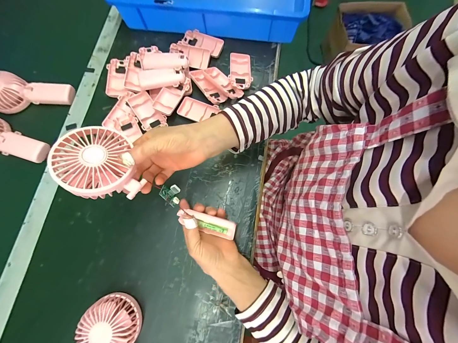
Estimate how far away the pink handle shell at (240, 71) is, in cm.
44.8
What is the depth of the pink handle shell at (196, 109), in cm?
42.7
